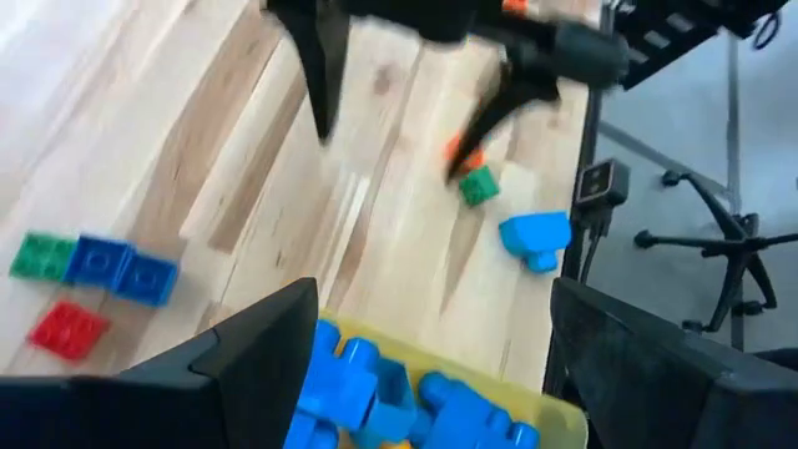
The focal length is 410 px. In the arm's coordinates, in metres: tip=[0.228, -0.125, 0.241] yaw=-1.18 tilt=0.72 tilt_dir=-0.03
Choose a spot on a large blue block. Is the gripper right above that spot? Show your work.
Large blue block: pixel (392, 415)
Where the gripper would land: (313, 335)
Gap right in the picture ≈ 0.050 m
Gap up in the picture ≈ -0.056 m
Picture right, in the arm's axes = (cos(yaw), sin(yaw)) = (cos(-1.18), sin(-1.18)) = (0.381, -0.925)
Picture up, in the arm's axes = (-sin(yaw), cos(yaw)) = (0.925, 0.381)
Move = gap right * picture right + gap up * picture up = 0.050 * (0.381, -0.925) + (-0.056) * (0.925, 0.381) = (-0.033, -0.068) m
Goal = tip + move = (0.228, -0.125) + (-0.033, -0.068) = (0.195, -0.193) m
Distance to move = sqrt((-0.033)^2 + (-0.068)^2) = 0.076 m
Lined up (within 0.02 m)? 0.076 >= 0.02, so no
